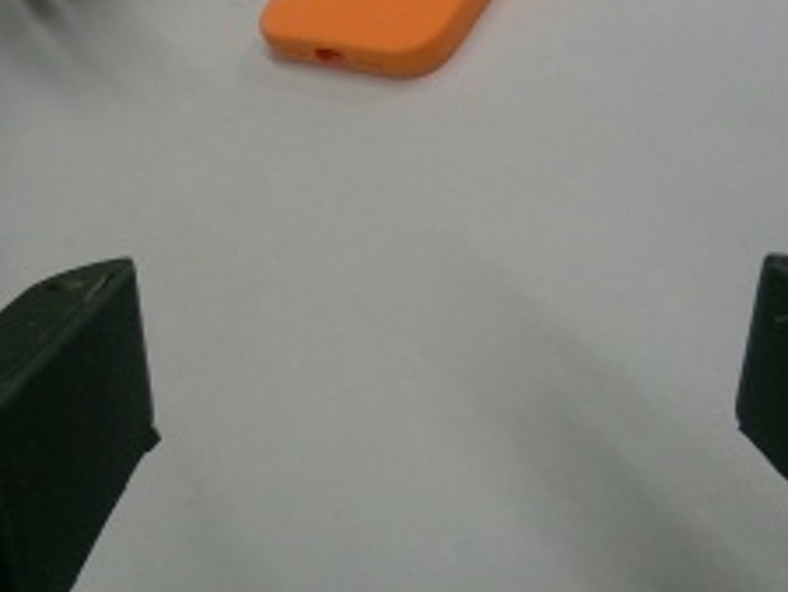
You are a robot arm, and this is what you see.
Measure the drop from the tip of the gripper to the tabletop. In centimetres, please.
5.5 cm

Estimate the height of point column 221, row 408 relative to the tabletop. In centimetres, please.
0.0 cm

